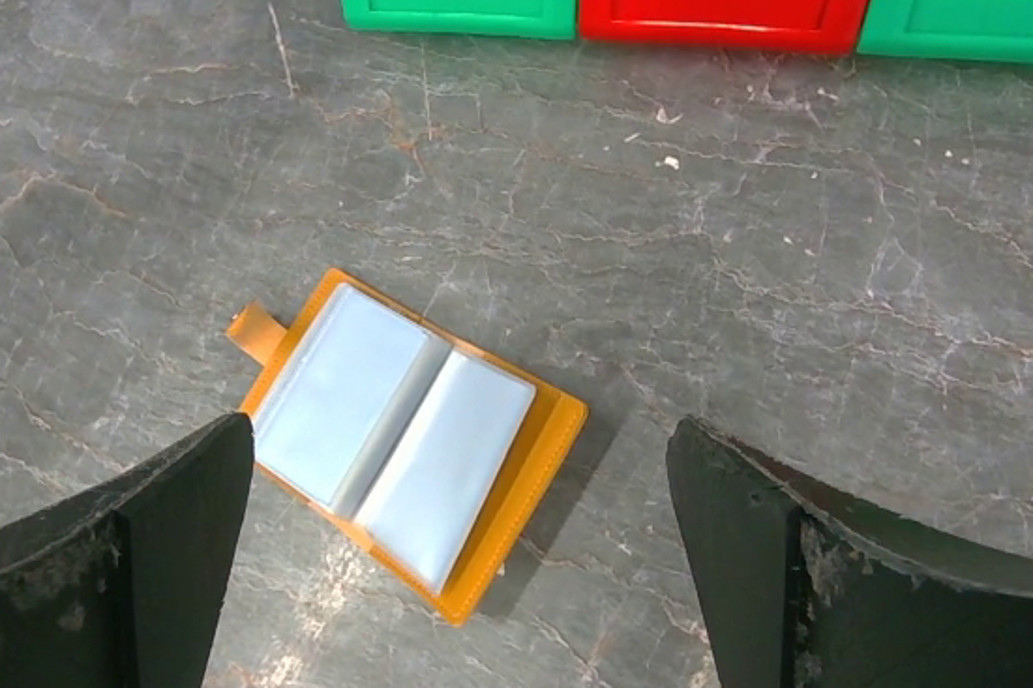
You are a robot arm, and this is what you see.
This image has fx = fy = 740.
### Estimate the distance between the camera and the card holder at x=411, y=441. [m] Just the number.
0.333

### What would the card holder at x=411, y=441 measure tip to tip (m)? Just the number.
0.091

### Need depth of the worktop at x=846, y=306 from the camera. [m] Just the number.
0.314

